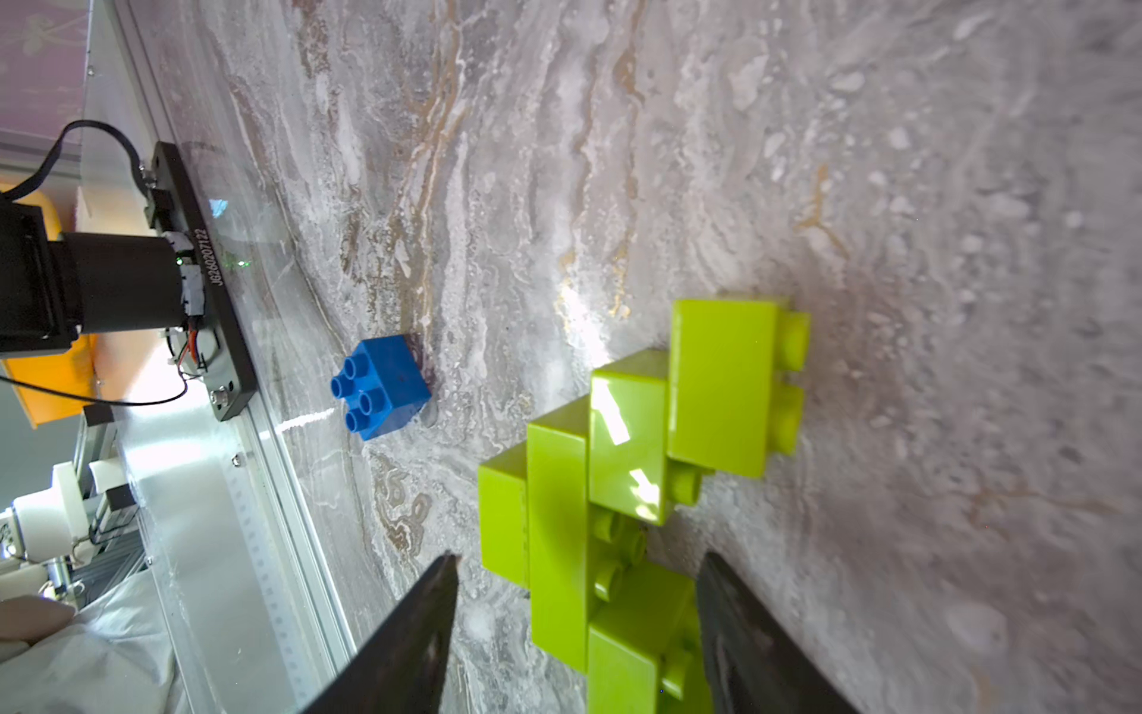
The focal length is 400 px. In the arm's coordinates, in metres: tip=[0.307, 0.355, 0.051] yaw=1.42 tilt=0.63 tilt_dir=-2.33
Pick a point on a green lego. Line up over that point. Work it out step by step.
Green lego: pixel (625, 469)
Where the gripper would land: (592, 557)
Offset right in the image ≈ 0.010 m
Offset up in the image ≈ 0.026 m
Image right, in the arm's axes = (cos(yaw), sin(yaw)) = (cos(1.42), sin(1.42)) = (0.150, 0.989)
Image up, in the arm's axes = (-sin(yaw), cos(yaw)) = (-0.989, 0.150)
Move = offset right · image right + offset up · image up = 0.010 · (0.150, 0.989) + 0.026 · (-0.989, 0.150) = (-0.024, 0.014) m
Goal = tip + move = (0.307, 0.355) + (-0.024, 0.014) = (0.283, 0.369) m
Length of the move = √((-0.024)² + 0.014²) = 0.028 m
Lined up already (within 0.02 m)? 0.028 ≥ 0.02, so no
